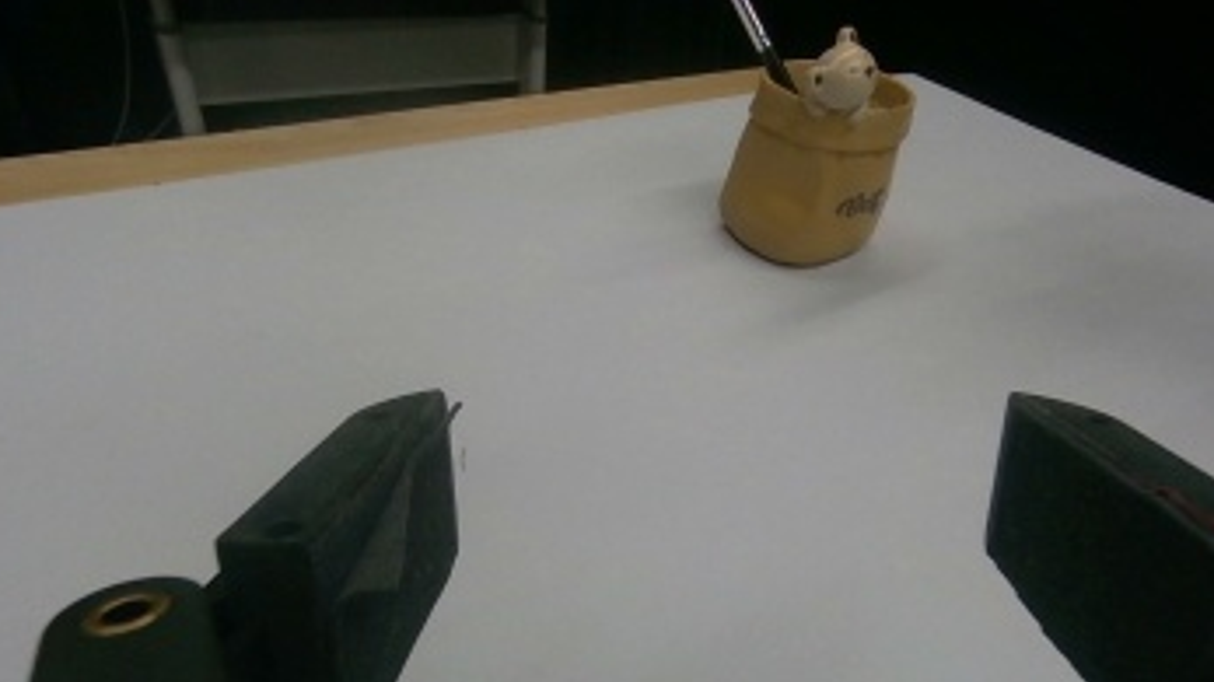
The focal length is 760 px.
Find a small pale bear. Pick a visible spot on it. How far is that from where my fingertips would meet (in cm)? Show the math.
Where the fingertips would meet: at (716, 453), depth ≈ 11.4 cm
Small pale bear: at (844, 71), depth ≈ 31.4 cm
Forward = object depth - fingertip depth = 31.4 - 11.4 = 20.0 cm
Right of the fingertips ≈ 7.0 cm
Down from the fingertips ≈ -14.5 cm
Straight-line distance = √(forward² + right² + down²) = √(20.0² + 7.0² + (-14.5)²) = 25.7 cm
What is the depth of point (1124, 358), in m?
0.355
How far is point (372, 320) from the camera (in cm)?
30.2
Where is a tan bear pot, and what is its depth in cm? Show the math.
Position in the image: (806, 187)
Opposite edges: (743, 139), (889, 187)
Apparent size = √((889 - 743)² + (187 - 139)²) = 154 px
True size ≈ 7.5 cm
Depth = focal length × true size / apparent size = 760 × 7.5 / 154 = 37.0 cm
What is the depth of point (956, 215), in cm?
45.4
